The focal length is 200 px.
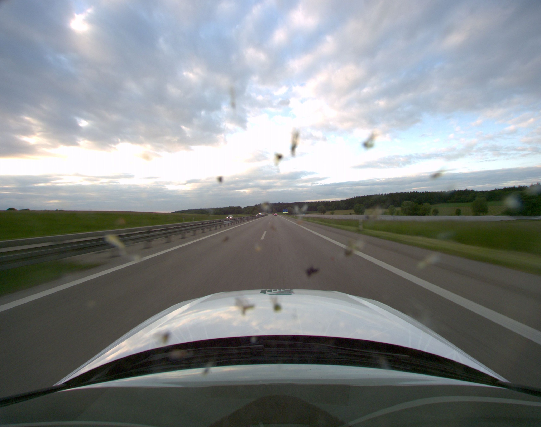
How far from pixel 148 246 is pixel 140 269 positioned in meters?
6.49

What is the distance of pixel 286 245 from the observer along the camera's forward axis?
988 centimetres

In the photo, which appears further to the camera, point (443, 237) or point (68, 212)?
point (68, 212)

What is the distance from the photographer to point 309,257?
7038mm

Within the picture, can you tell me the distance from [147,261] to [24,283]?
262 centimetres

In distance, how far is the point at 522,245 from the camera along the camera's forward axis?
22.6 ft

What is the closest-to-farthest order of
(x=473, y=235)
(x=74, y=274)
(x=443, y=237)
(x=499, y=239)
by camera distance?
(x=74, y=274), (x=499, y=239), (x=473, y=235), (x=443, y=237)

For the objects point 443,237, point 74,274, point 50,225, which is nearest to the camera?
point 74,274

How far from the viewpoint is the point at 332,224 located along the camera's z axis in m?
24.1

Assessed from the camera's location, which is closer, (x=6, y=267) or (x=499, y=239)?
(x=6, y=267)

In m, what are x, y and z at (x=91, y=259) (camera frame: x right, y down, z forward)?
(-7.24, 1.86, 8.03)

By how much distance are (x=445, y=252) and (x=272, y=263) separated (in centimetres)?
646

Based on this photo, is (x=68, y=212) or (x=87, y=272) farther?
(x=68, y=212)

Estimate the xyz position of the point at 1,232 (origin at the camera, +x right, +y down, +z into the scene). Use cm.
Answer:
(-2525, 188, 1876)

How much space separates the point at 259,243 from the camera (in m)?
10.6

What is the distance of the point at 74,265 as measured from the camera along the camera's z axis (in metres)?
6.20

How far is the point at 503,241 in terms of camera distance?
7.43 m

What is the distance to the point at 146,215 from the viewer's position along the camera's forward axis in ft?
176

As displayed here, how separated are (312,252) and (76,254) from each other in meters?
7.67

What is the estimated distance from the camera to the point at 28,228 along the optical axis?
840 inches

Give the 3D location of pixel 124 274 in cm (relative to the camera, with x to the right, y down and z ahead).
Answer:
(-407, 167, 549)

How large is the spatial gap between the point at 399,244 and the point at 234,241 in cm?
838

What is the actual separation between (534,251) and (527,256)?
0.40 metres
